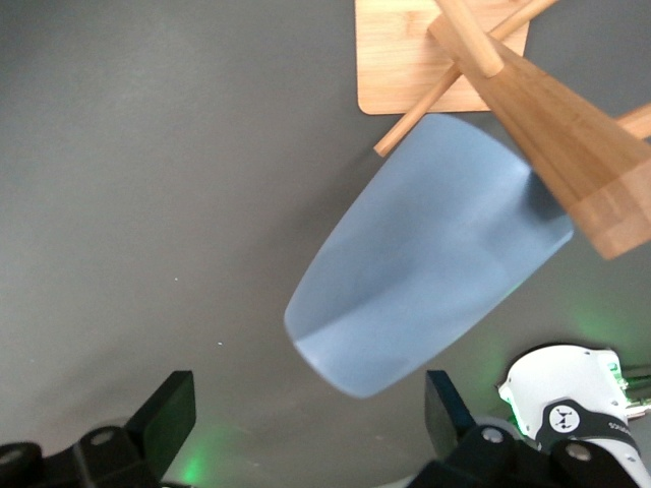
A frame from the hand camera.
Compute the real length of the cup at (431, 255).

Around 10.7cm.

How wide does the hand have to open to take the cup at (431, 255)?

Around 6.9cm.

What depth does the camera see the cup at (431, 255) at?

Around 13.8cm.

